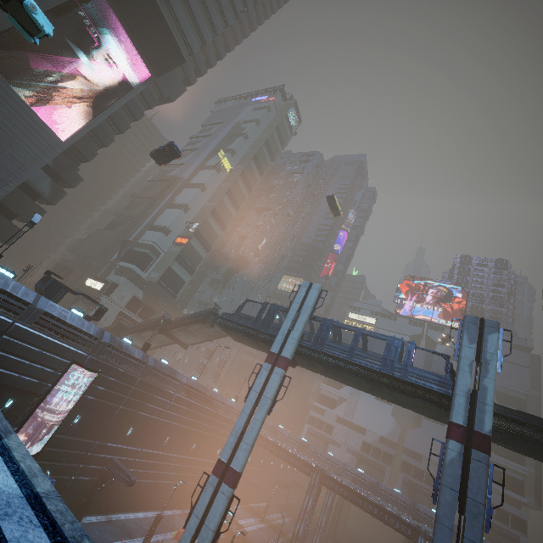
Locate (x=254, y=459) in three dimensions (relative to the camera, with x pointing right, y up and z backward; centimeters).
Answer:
(-325, -3506, -5066)

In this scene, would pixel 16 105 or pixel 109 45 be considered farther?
pixel 109 45

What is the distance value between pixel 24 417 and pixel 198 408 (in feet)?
62.3

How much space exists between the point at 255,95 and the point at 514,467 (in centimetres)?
11119

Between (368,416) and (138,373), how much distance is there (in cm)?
7079

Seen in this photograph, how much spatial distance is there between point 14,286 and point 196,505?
19974 millimetres

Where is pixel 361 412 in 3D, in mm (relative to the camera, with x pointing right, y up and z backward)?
(25613, -40422, -77688)

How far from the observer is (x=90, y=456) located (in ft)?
78.9

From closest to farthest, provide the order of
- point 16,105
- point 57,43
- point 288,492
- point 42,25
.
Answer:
point 42,25 → point 16,105 → point 57,43 → point 288,492

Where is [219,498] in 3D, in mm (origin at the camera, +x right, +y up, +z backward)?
(-3718, -16170, -19344)

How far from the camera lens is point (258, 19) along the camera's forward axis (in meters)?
52.3

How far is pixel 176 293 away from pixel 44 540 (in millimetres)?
49540

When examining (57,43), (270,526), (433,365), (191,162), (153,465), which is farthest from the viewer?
(433,365)

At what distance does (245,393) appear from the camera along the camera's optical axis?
74.4 m

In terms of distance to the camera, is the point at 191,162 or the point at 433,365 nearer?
the point at 191,162

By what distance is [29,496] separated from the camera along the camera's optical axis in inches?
132

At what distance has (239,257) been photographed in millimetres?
65375

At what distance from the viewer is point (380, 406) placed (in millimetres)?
76875

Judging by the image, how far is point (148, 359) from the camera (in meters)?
28.5

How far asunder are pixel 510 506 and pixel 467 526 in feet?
228

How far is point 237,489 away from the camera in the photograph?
152 ft

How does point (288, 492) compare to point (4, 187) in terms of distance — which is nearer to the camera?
point (4, 187)

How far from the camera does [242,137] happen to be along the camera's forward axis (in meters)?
61.4
